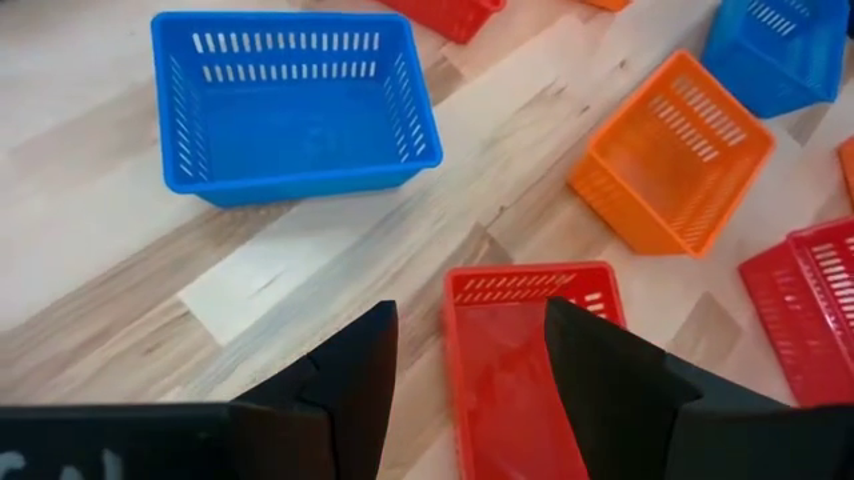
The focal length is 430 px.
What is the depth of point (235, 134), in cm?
29.7
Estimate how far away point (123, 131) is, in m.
0.281
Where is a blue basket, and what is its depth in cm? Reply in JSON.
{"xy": [298, 120], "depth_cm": 31.2}
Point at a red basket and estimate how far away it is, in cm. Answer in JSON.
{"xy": [798, 275], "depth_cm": 33.2}
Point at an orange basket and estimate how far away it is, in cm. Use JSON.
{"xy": [662, 175], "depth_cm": 39.3}
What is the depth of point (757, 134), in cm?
36.5
